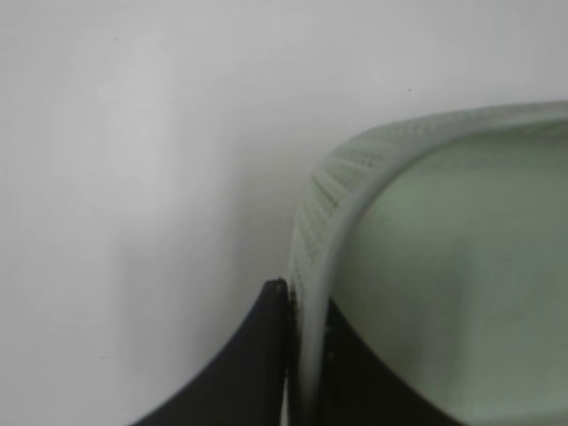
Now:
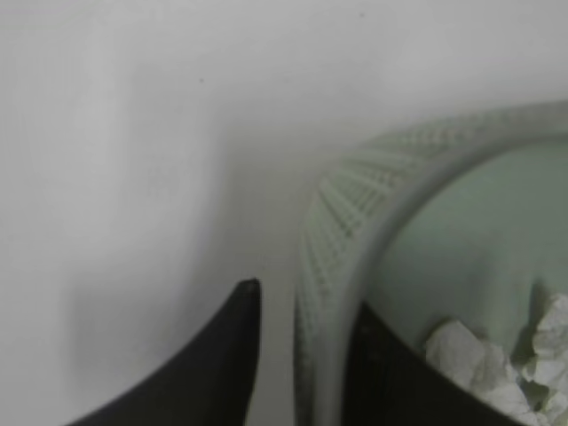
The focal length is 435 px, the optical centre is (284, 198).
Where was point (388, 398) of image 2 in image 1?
on the gripper
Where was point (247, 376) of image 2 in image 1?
on the gripper
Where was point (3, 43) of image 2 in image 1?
out of view
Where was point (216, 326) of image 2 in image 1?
on the gripper
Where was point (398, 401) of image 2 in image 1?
on the gripper
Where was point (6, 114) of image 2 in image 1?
out of view
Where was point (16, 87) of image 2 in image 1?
out of view
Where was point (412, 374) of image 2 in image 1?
on the gripper
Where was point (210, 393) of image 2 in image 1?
on the gripper
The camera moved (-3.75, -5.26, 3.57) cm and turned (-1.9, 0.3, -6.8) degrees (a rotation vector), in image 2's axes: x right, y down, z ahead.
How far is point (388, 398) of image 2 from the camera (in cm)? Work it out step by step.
In image 1: it moves with the camera, so can't triangulate
Depth by eye ~ 6.8 cm
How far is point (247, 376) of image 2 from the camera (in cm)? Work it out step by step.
In image 1: it moves with the camera, so can't triangulate
Depth by eye ~ 10.0 cm
